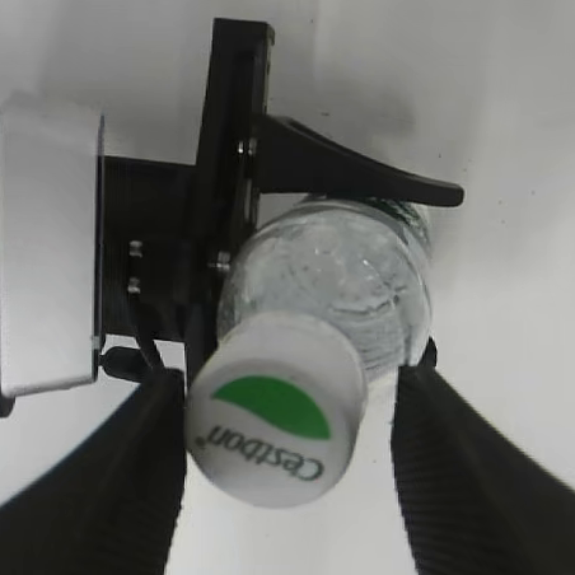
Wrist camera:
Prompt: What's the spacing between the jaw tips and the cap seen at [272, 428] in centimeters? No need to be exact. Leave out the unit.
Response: 2

